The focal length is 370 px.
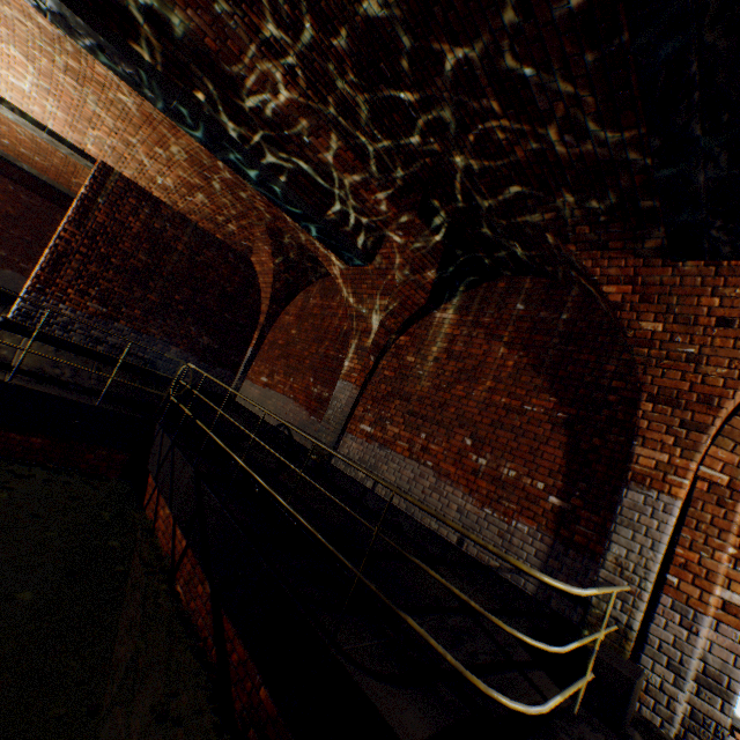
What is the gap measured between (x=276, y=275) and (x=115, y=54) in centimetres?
583

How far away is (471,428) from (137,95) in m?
6.79

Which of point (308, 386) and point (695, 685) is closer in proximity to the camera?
point (695, 685)

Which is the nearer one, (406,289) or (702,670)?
(702,670)

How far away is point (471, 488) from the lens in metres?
5.09

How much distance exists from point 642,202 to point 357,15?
291cm

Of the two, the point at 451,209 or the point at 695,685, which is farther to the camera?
the point at 451,209

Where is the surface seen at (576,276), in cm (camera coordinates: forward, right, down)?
(468, 261, -118)

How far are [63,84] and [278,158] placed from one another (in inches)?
173

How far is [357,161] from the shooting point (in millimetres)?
4754

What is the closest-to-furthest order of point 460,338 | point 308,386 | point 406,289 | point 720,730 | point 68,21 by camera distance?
point 720,730 < point 68,21 < point 460,338 < point 406,289 < point 308,386

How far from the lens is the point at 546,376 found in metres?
4.99

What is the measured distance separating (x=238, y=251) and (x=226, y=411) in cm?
433

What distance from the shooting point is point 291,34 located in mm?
3479

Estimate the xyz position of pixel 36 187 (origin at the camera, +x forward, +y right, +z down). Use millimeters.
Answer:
(13883, -12516, -6833)

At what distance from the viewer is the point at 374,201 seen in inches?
212

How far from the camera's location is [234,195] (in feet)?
24.7

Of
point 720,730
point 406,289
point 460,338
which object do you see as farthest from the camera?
point 406,289

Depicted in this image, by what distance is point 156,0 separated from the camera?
11.7 ft

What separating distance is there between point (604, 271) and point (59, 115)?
954 centimetres

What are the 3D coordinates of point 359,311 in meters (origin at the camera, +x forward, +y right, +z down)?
(7.42, -0.22, -1.17)

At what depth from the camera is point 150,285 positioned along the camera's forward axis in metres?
8.84

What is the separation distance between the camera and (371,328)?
282 inches
